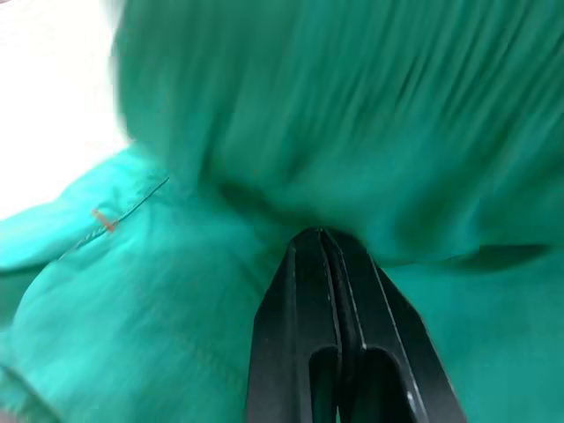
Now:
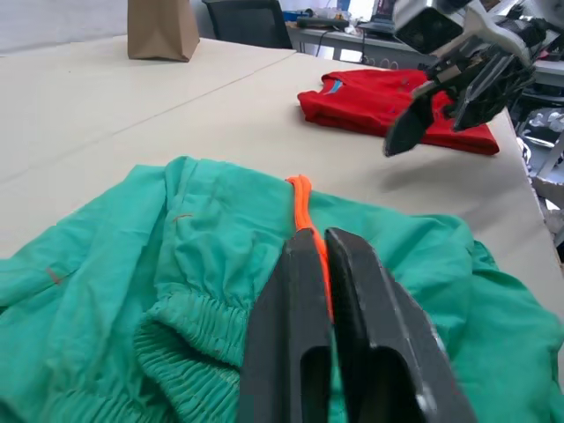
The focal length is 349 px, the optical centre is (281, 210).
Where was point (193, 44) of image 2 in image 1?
out of view
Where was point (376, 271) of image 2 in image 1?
on the gripper
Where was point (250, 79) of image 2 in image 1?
out of view
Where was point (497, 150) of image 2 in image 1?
out of view
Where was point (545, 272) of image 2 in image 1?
out of view
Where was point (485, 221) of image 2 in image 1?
out of view
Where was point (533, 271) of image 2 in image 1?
out of view
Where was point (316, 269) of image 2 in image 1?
on the gripper
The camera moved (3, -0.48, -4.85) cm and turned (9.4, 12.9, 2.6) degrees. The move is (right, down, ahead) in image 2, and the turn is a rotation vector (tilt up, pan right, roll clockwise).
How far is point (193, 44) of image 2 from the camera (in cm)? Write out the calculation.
Same point in image 1: out of view, so can't triangulate
Depth by eye: about 66.5 cm
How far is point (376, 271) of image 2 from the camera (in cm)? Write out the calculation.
Same point in image 1: it moves with the camera, so can't triangulate
Depth by eye: about 7.2 cm
